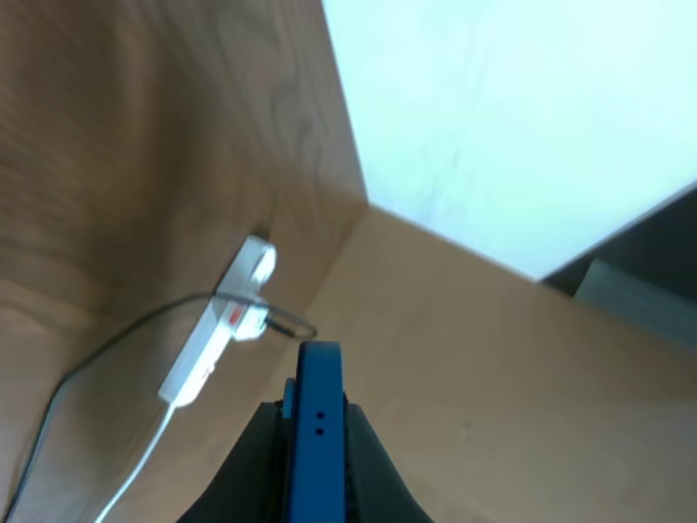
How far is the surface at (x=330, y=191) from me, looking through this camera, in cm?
72.5 cm or so.

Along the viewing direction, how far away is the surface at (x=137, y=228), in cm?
Looks like 34.5 cm.

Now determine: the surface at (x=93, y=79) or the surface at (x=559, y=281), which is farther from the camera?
The surface at (x=559, y=281), by depth.

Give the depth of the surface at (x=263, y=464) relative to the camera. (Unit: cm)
Maybe 6.9 cm.

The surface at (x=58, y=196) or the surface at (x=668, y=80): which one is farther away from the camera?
Farther: the surface at (x=668, y=80)

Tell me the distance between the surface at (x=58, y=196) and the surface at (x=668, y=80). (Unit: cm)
approx 40.0 cm

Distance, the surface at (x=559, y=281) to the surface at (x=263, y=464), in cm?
Around 92.0 cm, point to point.

